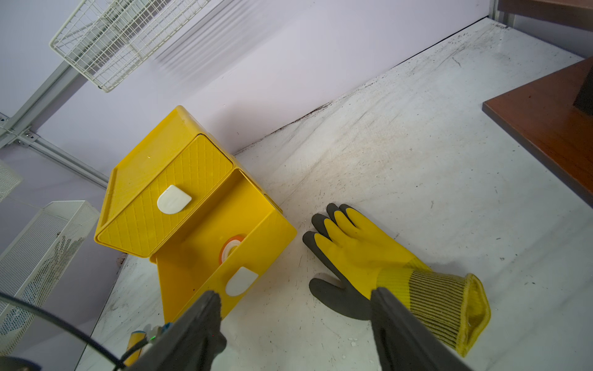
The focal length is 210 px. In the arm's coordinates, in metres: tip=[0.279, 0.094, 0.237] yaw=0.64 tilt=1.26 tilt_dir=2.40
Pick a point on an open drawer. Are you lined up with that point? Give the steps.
Open drawer: at (272, 244)
Where the gripper would land, going straight down: (391, 352)
Offset right in the picture ≈ -0.101 m
Offset up in the picture ≈ 0.102 m
Picture right, in the arm's axes = (cos(yaw), sin(yaw)) = (cos(0.64), sin(0.64)) = (0.802, 0.597)
Picture up, in the arm's axes = (-sin(yaw), cos(yaw)) = (-0.597, 0.802)
Move = offset right × picture right + offset up × picture up = -0.101 × (0.802, 0.597) + 0.102 × (-0.597, 0.802) = (-0.142, 0.022) m
Target = tip + move = (0.279, 0.094) + (-0.142, 0.022) = (0.137, 0.116) m
Length of the move = √((-0.142)² + 0.022²) = 0.144 m
Lined up (within 0.02 m)? 0.144 ≥ 0.02, so no
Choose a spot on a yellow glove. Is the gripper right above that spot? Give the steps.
Yellow glove: at (369, 253)
Where the gripper would land, going straight down: (391, 352)
Offset right in the picture ≈ 0.006 m, after correcting for the viewing angle (in raw pixels, the point is left of the landing spot)
Offset up in the picture ≈ 0.098 m
Picture right, in the arm's axes = (cos(yaw), sin(yaw)) = (cos(0.64), sin(0.64)) = (0.802, 0.597)
Picture up, in the arm's axes = (-sin(yaw), cos(yaw)) = (-0.597, 0.802)
Move = offset right × picture right + offset up × picture up = 0.006 × (0.802, 0.597) + 0.098 × (-0.597, 0.802) = (-0.054, 0.082) m
Target = tip + move = (0.279, 0.094) + (-0.054, 0.082) = (0.225, 0.176) m
Length of the move = √((-0.054)² + 0.082²) = 0.098 m
Lined up (within 0.02 m)? 0.098 ≥ 0.02, so no
